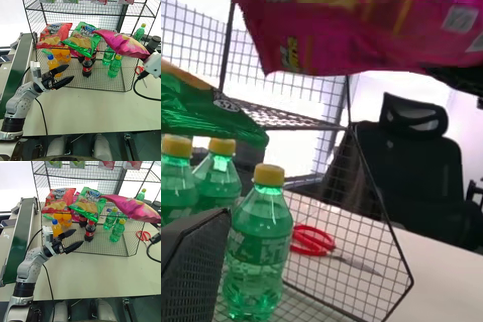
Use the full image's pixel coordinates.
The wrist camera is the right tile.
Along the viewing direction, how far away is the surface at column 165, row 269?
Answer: 6.6cm
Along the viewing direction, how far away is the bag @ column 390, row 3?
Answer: 23.7cm
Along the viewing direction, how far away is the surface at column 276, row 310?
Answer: 41.2cm
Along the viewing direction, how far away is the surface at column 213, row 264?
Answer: 8.9cm
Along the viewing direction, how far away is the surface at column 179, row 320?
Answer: 6.9cm
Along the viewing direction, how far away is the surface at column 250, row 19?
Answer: 26.6cm
